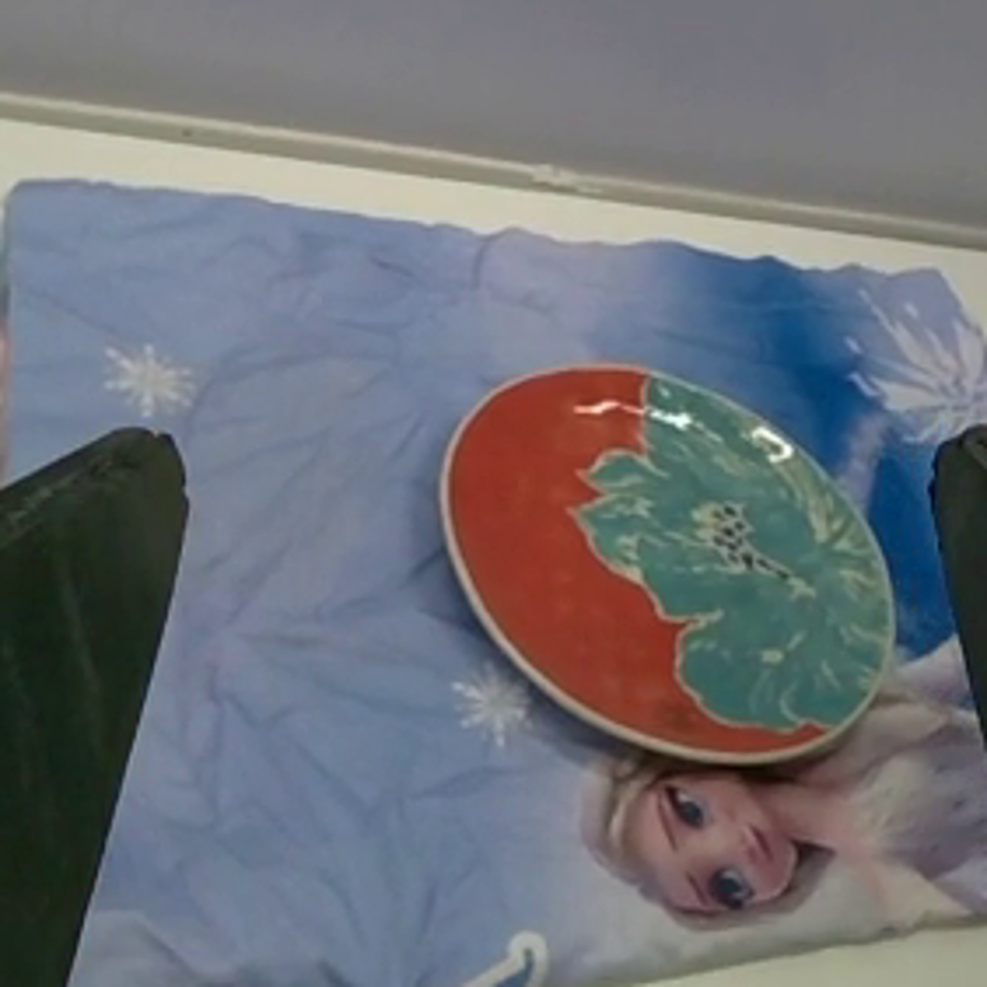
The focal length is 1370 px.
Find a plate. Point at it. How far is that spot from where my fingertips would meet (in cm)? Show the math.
Where the fingertips would meet: pixel (557, 446), depth ~ 14.9 cm
Plate: pixel (659, 558), depth ~ 61.1 cm
Forward = object depth - fingertip depth = 61.1 - 14.9 = 46.2 cm
Right of the fingertips ~ 2.7 cm
Down from the fingertips ~ 10.0 cm
Distance = sqrt(forward**2 + right**2 + down**2) = sqrt(46.2**2 + 2.7**2 + 10.0**2) = 47.3 cm
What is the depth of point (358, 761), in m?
0.49
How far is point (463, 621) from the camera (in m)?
0.55
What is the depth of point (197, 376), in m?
0.59
